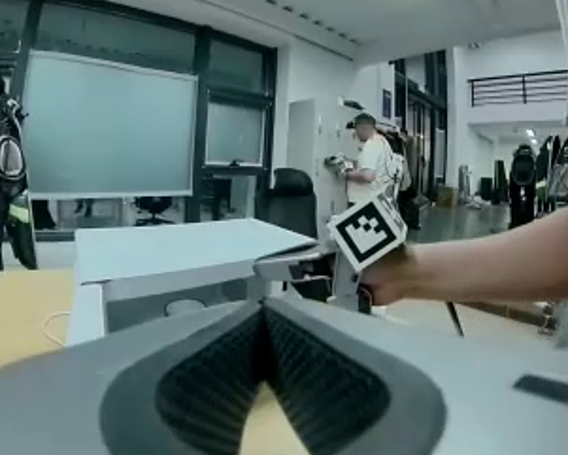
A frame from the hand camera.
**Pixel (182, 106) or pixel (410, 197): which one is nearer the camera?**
Pixel (182, 106).

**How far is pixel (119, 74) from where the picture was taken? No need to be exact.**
Approx. 220 centimeters.

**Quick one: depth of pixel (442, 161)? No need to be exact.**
Approx. 628 centimeters.

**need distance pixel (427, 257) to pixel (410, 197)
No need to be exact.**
Approx. 460 centimeters.

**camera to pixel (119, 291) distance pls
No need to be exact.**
Approx. 37 centimeters.

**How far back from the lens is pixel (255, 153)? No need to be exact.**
Approx. 340 centimeters.

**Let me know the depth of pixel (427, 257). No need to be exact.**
Approx. 32 centimeters.

